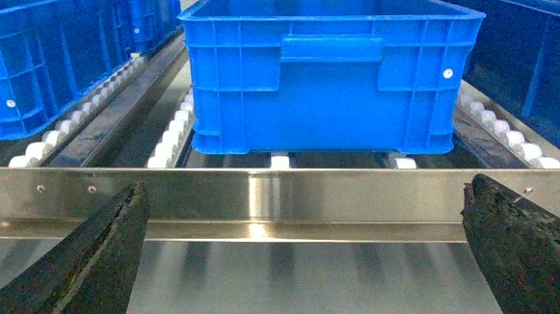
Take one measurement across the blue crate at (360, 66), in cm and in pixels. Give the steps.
Actual span: about 29.7 cm
Endpoints: (191, 66), (463, 66)
Span in pixels = 463 - 191 = 272 px
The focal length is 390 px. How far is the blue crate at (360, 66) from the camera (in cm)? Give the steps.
Distance = focal length * actual span / span in pixels = 390 * 29.7 / 272 = 42.6 cm
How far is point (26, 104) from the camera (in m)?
0.510
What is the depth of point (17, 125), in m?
0.502
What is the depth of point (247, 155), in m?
0.479
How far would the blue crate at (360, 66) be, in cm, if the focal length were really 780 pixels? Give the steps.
Distance = focal length * actual span / span in pixels = 780 * 29.7 / 272 = 85.2 cm
